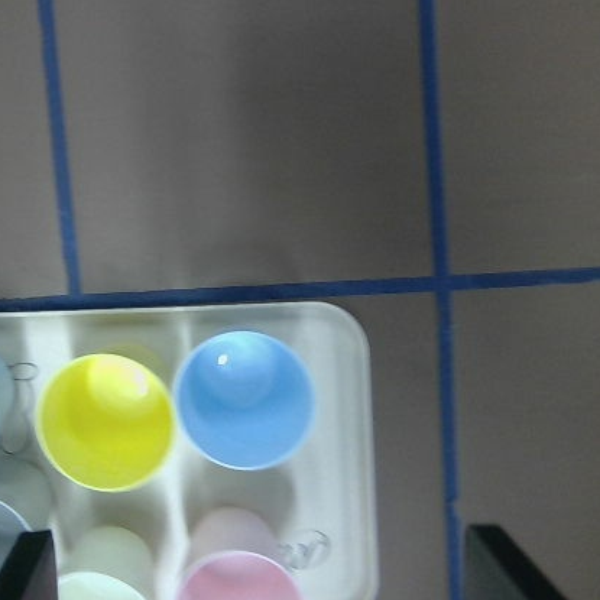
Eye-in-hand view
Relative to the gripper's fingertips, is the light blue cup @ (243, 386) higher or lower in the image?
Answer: higher
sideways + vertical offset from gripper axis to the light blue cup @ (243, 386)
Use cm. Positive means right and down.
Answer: 1.1, 2.7
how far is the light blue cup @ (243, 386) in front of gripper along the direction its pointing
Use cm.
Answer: 26.5
